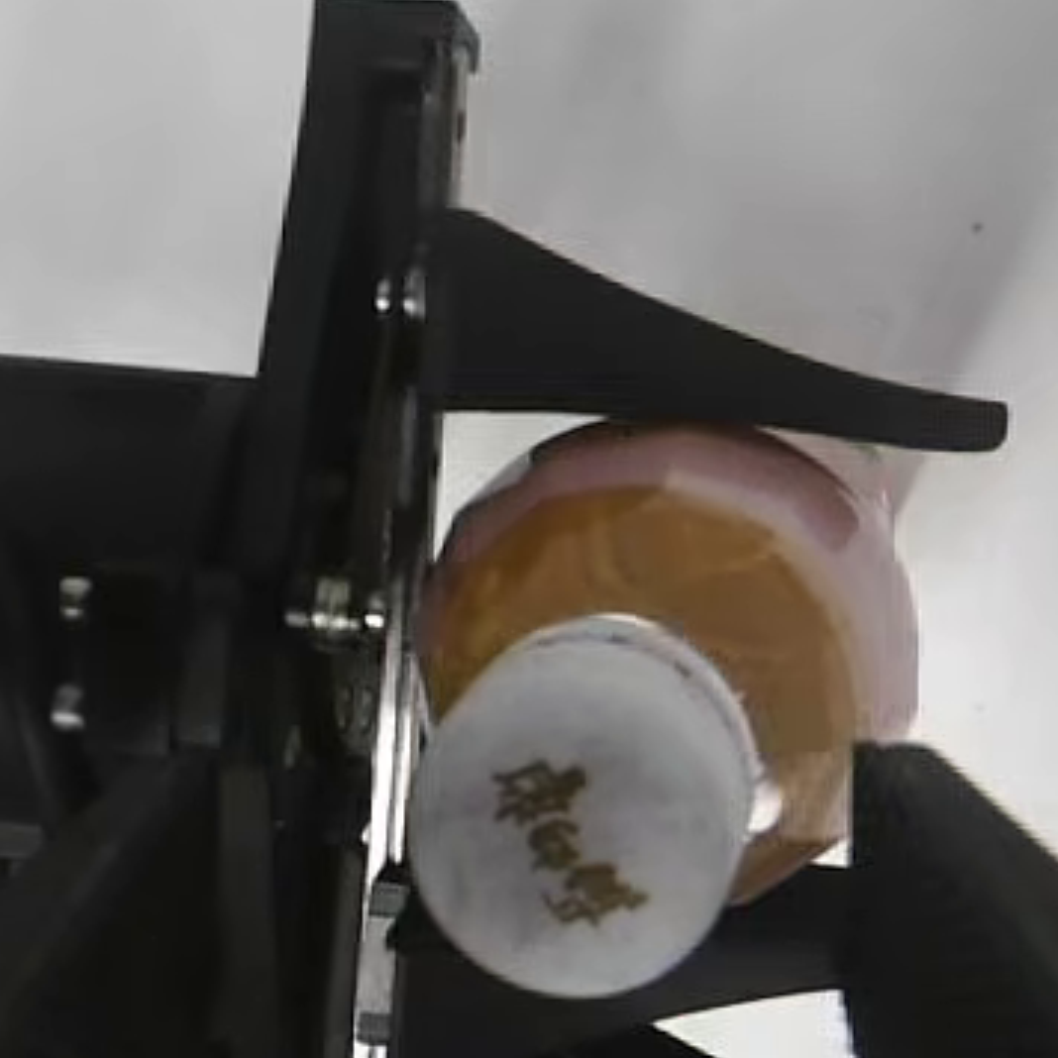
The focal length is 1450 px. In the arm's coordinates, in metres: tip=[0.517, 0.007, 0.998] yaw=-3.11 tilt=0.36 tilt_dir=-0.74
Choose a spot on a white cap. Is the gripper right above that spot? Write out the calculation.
White cap: pixel (583, 803)
Spot straight below the gripper: (539, 851)
Gap right in the image ~ 0.004 m
Gap up in the image ~ 0.004 m
Image right, in the arm's axes = (cos(yaw), sin(yaw)) = (cos(-3.11), sin(-3.11)) = (-1.000, -0.032)
Image up, in the arm's axes = (-sin(yaw), cos(yaw)) = (0.032, -1.000)
Move = gap right * image right + gap up * image up = 0.004 * (-1.000, -0.032) + 0.004 * (0.032, -1.000) = (-0.004, -0.004) m
Goal = tip + move = (0.517, 0.007) + (-0.004, -0.004) = (0.513, 0.003) m
Distance to move = sqrt((-0.004)**2 + (-0.004)**2) = 0.006 m
Lined up (within 0.02 m)? 0.006 < 0.02, so yes
